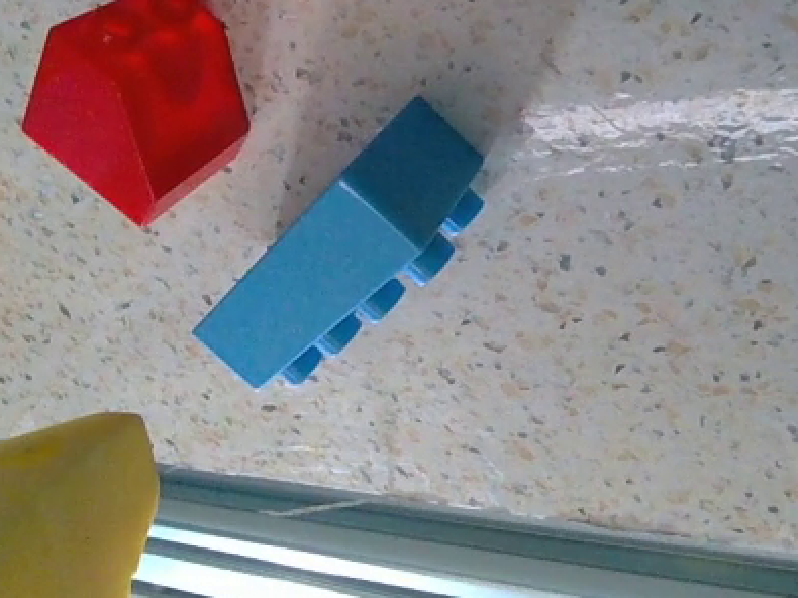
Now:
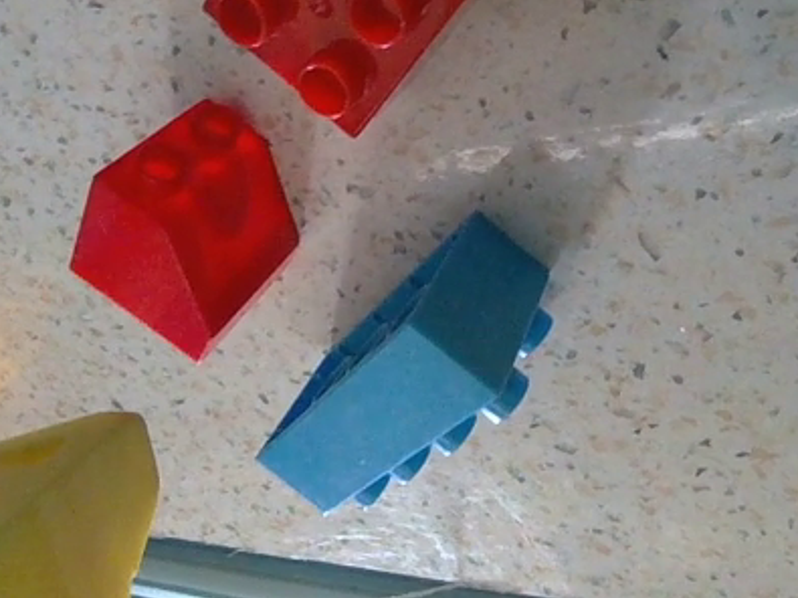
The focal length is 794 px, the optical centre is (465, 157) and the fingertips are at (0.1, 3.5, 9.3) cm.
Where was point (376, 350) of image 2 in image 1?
[311, 210]
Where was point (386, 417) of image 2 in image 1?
[316, 279]
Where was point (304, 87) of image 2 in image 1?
out of view
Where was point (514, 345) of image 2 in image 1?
[441, 212]
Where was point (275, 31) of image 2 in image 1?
out of view
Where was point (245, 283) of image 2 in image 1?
[194, 156]
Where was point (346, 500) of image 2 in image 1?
[275, 375]
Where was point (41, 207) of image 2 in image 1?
[0, 97]
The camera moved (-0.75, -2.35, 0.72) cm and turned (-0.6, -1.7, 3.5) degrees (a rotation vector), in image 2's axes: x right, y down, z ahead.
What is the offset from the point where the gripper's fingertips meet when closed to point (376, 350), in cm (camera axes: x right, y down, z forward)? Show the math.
In image 1: (311, 210)
Lens distortion: small
Corrected for the turn = (311, 210) rotated by (0.6, 1.7, -3.5) degrees = (339, 210)
Shift in y = 210 - 350 = -140 px
Pixels from centre = 210 - 157 = 53 px
Depth = (focal length · move down - pixels from centre · move ahead) / shift = (794 · (-2.35) - 53 · 0.72) / (-140) = (-1865.9 - 38.16) / (-140) = -1904.06 / (-140) = 13.6 cm
Right of the camera = (x - centre x) · depth / focal length = (376 - 465) · 13.6 / 794 = -1.5 cm
Down from the camera = (y - centre y) · depth / focal length = (350 - 157) · 13.6 / 794 = 3.3 cm
From the fingertips = (right, down, depth) - fingertips = (-1.5, 3.3, 13.6) - (0.1, 3.5, 9.3) = (-1.6, -0.2, 4.3) cm
Between the fingers? no
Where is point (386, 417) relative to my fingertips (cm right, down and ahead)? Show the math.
In image 1: (316, 279)
Lens distortion: small
Corrected for the turn = (316, 279) rotated by (0.6, 1.7, -3.5) degrees = (348, 278)
Shift in y = 278 - 417 = -139 px
Pixels from centre = 278 - 157 = 121 px
Depth = (focal length · move down - pixels from centre · move ahead) / shift = (794 · (-2.35) - 121 · 0.72) / (-139) = (-1865.9 - 87.12) / (-139) = -1953.02 / (-139) = 14.1 cm
Right of the camera = (x - centre x) · depth / focal length = (386 - 465) · 14.1 / 794 = -1.4 cm
Down from the camera = (y - centre y) · depth / focal length = (417 - 157) · 14.1 / 794 = 4.6 cm
From the fingertips = (right, down, depth) - fingertips = (-1.4, 4.6, 14.1) - (0.1, 3.5, 9.3) = (-1.5, 1.1, 4.8) cm
Between the fingers? no
